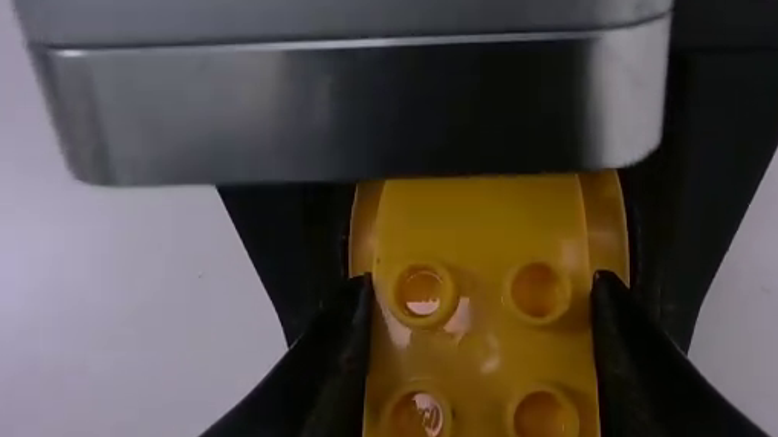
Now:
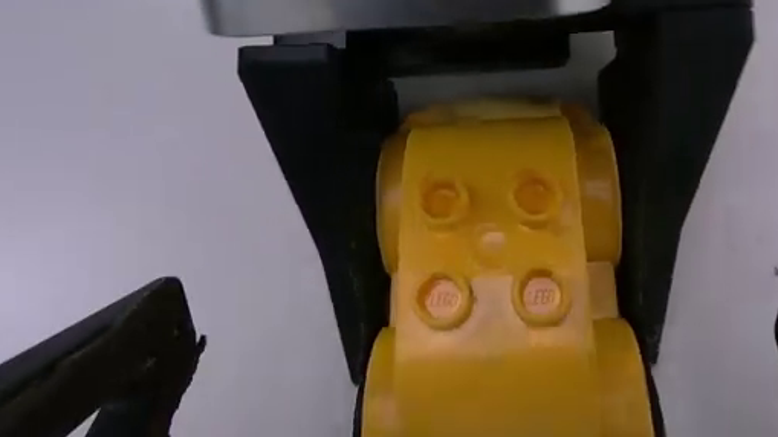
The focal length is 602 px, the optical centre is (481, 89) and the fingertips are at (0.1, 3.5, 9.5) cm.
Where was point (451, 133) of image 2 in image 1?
[435, 188]
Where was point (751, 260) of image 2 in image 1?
out of view
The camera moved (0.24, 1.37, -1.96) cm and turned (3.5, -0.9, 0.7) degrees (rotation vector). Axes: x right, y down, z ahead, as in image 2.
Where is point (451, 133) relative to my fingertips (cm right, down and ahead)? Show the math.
Match in image 1: (435, 188)
Lens distortion: small
Corrected for the turn = (435, 188) rotated by (-3.5, 0.9, -0.7) degrees = (445, 227)
Shift in y = 227 - 133 = 94 px
Pixels from centre = 227 - 89 = 138 px
Depth = (focal length × move down - pixels from centre × move ahead) / shift = (602 × 1.37 - 138 × (-1.96)) / 94 = (824.74 - (-270.48)) / 94 = 1095.22 / 94 = 11.7 cm
Right of the camera = (x - centre x) × depth / focal length = (451 - 481) × 11.7 / 602 = -0.6 cm
Down from the camera = (y - centre y) × depth / focal length = (133 - 89) × 11.7 / 602 = 0.9 cm
From the fingertips = (right, down, depth) - fingertips = (-0.6, 0.9, 11.7) - (0.1, 3.5, 9.5) = (-0.7, -2.6, 2.2) cm
If I closed now, would that point be between the fingertips? no
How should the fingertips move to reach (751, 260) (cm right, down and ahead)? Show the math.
Match in image 1: out of view, so can't triangulate
Depth ≈ 15.1 cm
Right of the camera = (x - centre x) × depth / focal length = (751 - 481) × 15.1 / 602 = 6.8 cm
Down from the camera = (y - centre y) × depth / focal length = (260 - 89) × 15.1 / 602 = 4.3 cm
From the fingertips = (right, down, depth) - fingertips = (6.8, 4.3, 15.1) - (0.1, 3.5, 9.5) = (6.7, 0.8, 5.6) cm
If I closed now, would that point be between the fingertips? no
